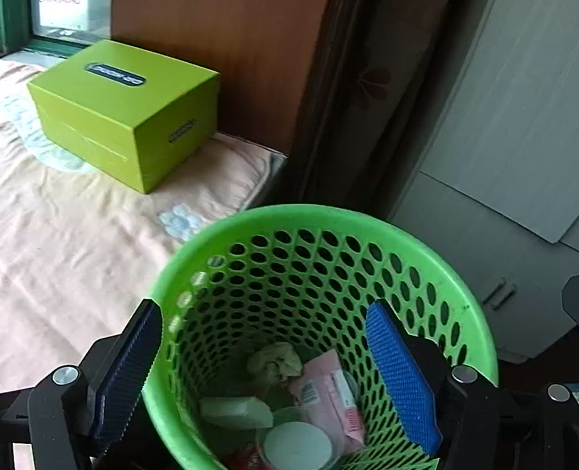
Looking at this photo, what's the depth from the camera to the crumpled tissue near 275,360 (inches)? 16.8
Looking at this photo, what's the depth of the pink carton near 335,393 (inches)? 15.6
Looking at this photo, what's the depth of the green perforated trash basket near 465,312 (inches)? 11.2
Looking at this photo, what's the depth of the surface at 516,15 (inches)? 15.7
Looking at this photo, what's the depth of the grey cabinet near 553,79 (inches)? 17.1
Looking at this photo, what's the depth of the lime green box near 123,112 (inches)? 11.9
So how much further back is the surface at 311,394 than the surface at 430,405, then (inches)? 13.2
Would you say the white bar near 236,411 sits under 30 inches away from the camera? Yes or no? yes
